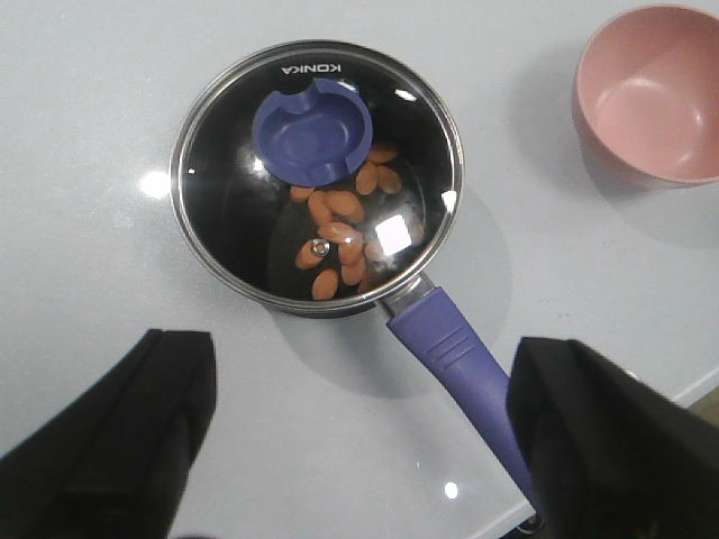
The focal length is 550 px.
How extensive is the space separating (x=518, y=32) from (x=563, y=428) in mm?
434

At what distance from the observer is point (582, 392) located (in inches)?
3.53

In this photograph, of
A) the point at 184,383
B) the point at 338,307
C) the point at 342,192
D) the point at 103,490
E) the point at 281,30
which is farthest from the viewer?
the point at 281,30

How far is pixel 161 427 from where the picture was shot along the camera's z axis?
79 millimetres

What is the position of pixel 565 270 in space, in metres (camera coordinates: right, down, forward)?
(0.149, 0.018, 0.401)

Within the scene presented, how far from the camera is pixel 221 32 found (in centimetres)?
45.5

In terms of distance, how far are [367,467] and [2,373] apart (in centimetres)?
25.8

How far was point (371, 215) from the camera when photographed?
0.38 metres

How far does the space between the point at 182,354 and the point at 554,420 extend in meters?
0.06

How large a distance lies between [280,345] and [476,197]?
182mm

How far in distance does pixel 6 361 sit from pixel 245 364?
6.50 inches

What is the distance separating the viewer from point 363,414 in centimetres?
37.4

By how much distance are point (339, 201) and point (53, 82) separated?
0.26 metres

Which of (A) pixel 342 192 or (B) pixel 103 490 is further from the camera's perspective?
(A) pixel 342 192

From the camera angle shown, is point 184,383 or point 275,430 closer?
point 184,383

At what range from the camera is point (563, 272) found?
1.313 feet

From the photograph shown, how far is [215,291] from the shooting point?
1.305 ft

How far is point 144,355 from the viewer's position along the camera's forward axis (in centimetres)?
9.4

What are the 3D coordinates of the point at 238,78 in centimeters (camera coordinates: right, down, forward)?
(-7.5, -10.3, 34.3)

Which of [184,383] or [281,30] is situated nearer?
[184,383]

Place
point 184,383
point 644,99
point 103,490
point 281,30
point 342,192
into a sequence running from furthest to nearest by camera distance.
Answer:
point 281,30, point 644,99, point 342,192, point 184,383, point 103,490

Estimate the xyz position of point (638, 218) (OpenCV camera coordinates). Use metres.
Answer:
(0.207, -0.019, 0.412)

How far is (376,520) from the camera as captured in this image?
0.36 meters
